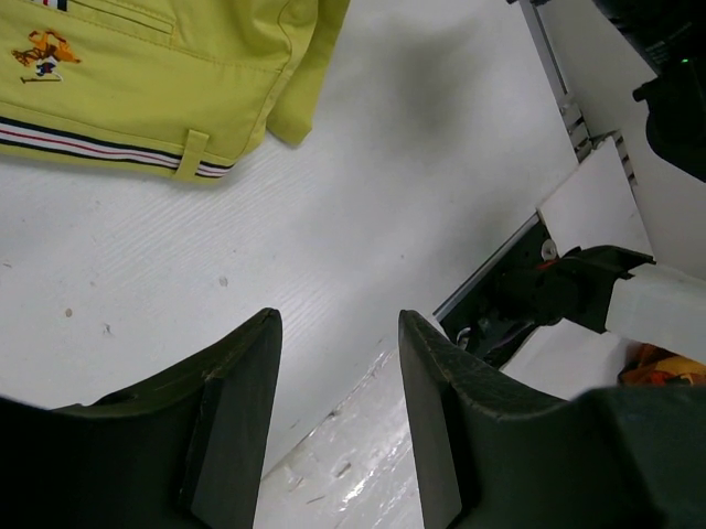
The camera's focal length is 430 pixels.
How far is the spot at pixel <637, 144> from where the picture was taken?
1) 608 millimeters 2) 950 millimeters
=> 1)
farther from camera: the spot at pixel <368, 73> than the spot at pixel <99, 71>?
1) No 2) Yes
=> 2)
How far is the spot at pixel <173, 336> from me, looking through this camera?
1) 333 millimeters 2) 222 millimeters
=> 1)
